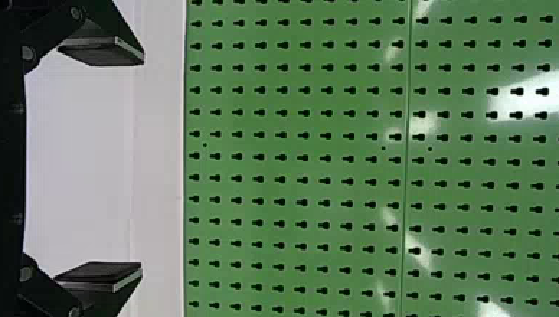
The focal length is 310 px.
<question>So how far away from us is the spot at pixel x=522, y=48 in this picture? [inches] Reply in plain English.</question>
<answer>It's about 22.6 in away.</answer>
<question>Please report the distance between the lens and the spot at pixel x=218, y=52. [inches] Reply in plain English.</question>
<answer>Roughly 27.8 in from the viewpoint.</answer>
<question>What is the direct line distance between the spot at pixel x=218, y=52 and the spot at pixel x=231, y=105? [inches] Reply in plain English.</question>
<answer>Roughly 4.8 in.</answer>
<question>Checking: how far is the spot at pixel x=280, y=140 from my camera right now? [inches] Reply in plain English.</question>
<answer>Looks like 27.3 in.</answer>
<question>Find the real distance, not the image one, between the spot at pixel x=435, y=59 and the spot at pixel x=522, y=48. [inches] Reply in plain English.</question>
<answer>Looks like 5.9 in.</answer>
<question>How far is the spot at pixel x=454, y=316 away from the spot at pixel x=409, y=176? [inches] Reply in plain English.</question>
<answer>Estimated: 12.0 in.</answer>
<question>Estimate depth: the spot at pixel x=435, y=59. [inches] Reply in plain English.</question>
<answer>I'd estimate 25.4 in.</answer>
